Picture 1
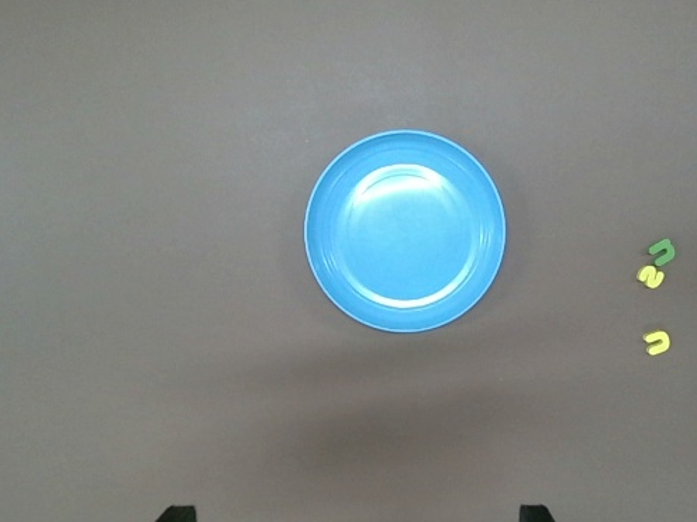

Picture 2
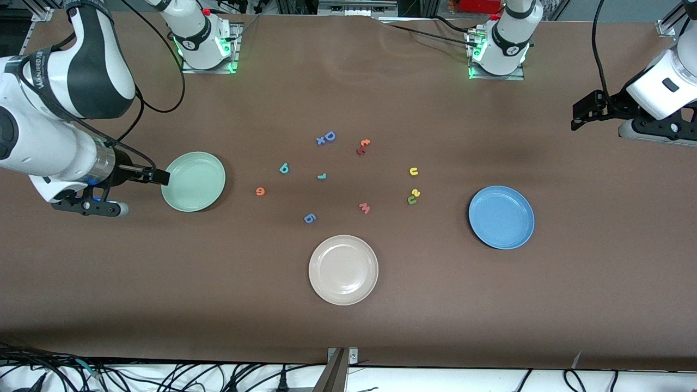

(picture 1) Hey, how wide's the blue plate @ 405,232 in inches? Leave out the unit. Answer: 7.8
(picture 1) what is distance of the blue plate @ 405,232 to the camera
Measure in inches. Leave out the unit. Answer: 21.8
